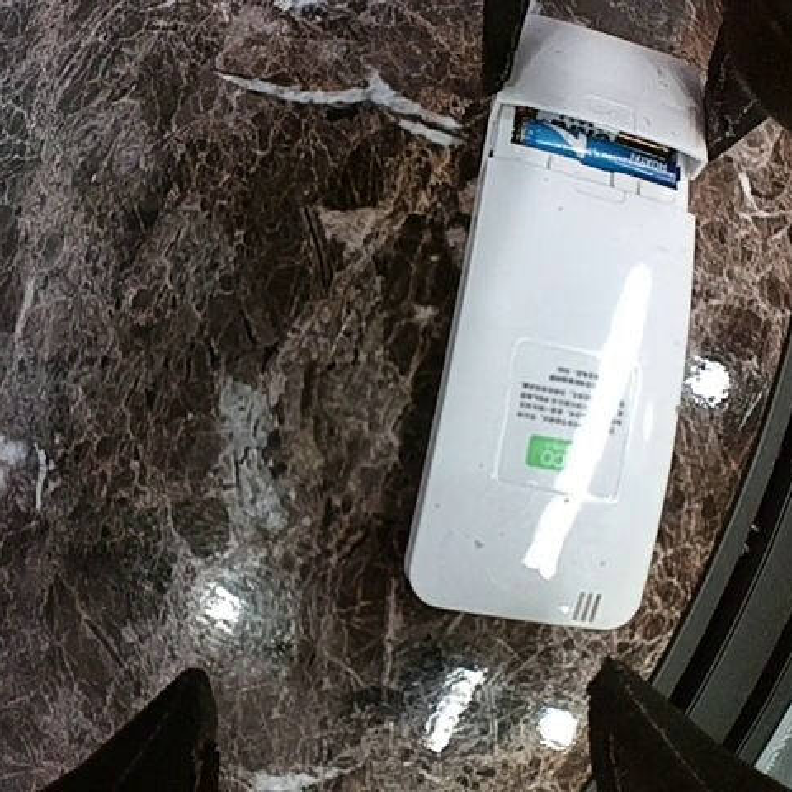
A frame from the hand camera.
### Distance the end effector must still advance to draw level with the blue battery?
74 mm

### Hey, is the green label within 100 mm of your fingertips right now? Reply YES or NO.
YES

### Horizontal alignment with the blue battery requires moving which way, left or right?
right

